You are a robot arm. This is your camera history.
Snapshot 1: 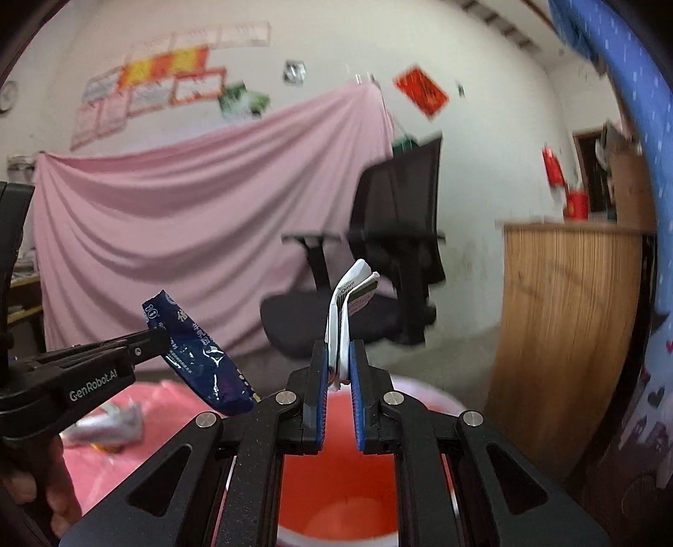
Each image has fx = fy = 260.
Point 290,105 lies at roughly 1023 millimeters from the camera.
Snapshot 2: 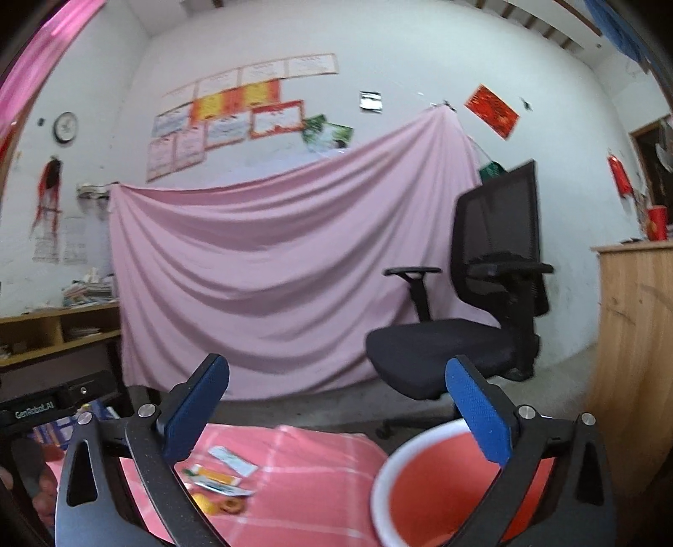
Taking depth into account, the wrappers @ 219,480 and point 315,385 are 820 millimeters apart.
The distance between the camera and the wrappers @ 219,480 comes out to 216 millimeters.
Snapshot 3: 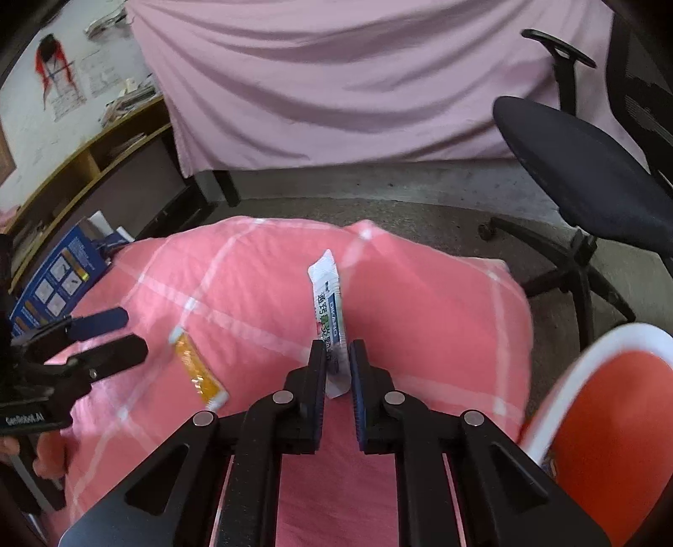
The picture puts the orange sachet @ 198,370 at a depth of 137 millimeters.
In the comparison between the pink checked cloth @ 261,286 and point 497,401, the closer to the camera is point 497,401.
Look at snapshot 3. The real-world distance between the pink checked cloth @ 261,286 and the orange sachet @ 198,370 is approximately 70 millimeters.
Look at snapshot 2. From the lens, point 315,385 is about 1010 millimeters away.
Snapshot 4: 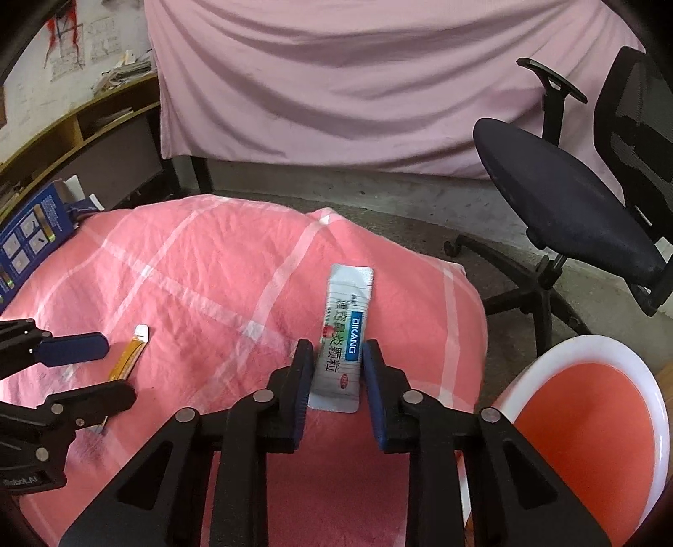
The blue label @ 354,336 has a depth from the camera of 123 millimeters.
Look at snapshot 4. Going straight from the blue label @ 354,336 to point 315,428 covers 48 millimeters.
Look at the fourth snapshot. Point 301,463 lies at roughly 83 millimeters from the camera.
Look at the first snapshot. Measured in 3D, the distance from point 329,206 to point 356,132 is 410 millimeters.
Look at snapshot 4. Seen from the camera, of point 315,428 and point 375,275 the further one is point 375,275.
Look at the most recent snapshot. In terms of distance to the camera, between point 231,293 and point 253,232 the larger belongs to point 253,232.
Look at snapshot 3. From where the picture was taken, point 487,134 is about 576 millimeters away.
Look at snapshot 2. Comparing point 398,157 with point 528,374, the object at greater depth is point 398,157.
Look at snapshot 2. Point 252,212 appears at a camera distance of 1042 millimeters.
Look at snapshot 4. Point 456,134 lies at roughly 613 millimeters from the camera.
